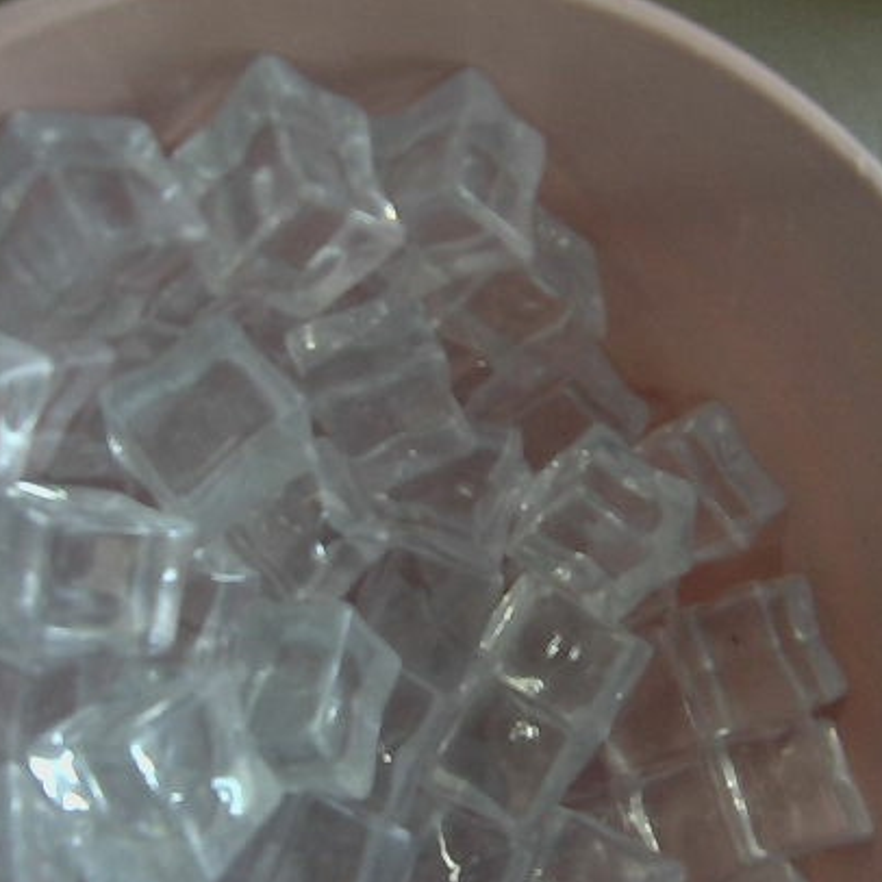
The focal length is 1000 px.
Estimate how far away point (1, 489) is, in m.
0.130
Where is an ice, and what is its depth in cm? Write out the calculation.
Pixel: (279, 179)
Endpoints: (213, 285), (361, 112)
Apparent size = √((361 - 213)² + (285 - 112)²) = 228 px
True size ≈ 3.1 cm
Depth = focal length × true size / apparent size = 1000 × 3.1 / 228 = 13.6 cm
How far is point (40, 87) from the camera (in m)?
0.113
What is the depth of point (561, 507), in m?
0.178
